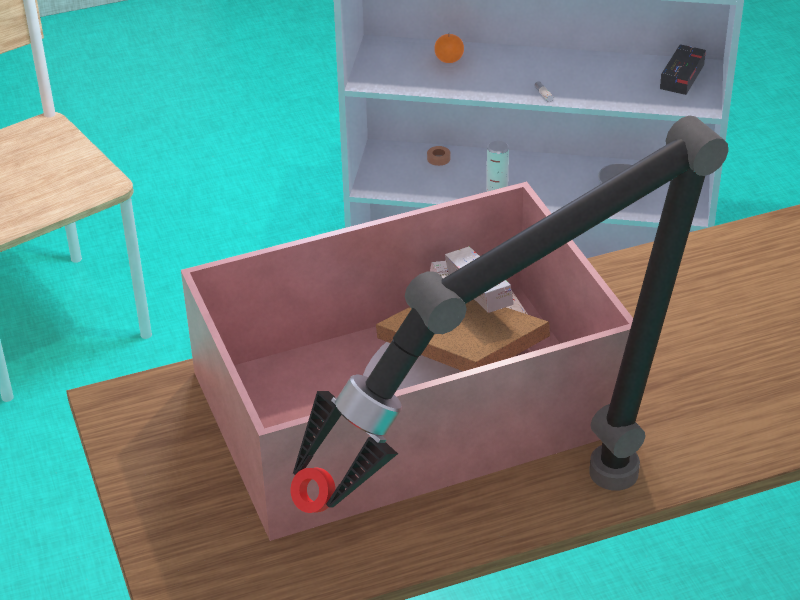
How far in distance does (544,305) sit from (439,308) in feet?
2.36

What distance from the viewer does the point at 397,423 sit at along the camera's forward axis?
95.30 inches

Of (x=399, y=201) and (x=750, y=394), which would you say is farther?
(x=399, y=201)

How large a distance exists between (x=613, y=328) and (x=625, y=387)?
0.344 ft

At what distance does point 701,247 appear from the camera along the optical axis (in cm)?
298.6

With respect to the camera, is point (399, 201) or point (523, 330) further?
point (399, 201)

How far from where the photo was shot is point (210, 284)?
2.64 meters

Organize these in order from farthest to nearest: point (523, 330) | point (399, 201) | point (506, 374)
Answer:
point (399, 201) → point (523, 330) → point (506, 374)

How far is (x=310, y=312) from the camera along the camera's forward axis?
2757 mm

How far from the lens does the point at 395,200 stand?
4.04 metres

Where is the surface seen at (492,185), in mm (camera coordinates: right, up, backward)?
(224, 277, -4022)

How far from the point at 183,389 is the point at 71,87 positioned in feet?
8.31

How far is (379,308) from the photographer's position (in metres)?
2.81

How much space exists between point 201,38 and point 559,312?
2777mm

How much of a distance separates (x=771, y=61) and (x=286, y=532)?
3.11 meters

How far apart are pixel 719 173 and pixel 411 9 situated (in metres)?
0.83

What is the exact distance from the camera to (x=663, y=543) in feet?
11.84

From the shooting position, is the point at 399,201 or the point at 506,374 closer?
the point at 506,374

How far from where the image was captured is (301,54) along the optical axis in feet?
16.94

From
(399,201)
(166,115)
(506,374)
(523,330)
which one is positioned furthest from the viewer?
(166,115)

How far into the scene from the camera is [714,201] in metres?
3.89

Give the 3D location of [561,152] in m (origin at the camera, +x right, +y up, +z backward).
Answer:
(0.406, 0.371, -4.173)

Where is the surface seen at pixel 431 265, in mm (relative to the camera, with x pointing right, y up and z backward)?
(52, 57, -2765)
